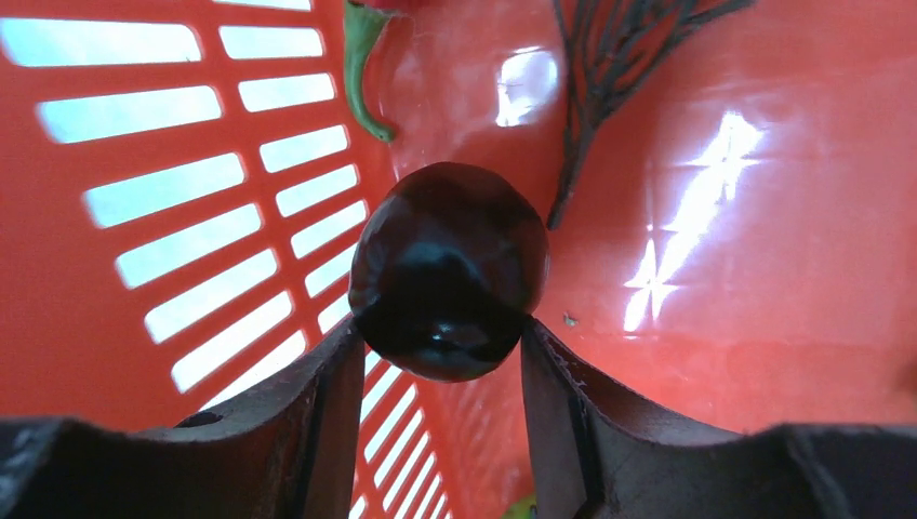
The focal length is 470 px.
In image coordinates, is the red chilli pepper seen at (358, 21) located right or left of the dark branching sprig? Answer: left
Consider the dark maroon round fruit seen at (450, 260). Is the dark branching sprig to its right or its left in the image? Answer: right
In the frame, which way do you look from the dark maroon round fruit seen at (450, 260) to find the red chilli pepper: down or up? Answer: up
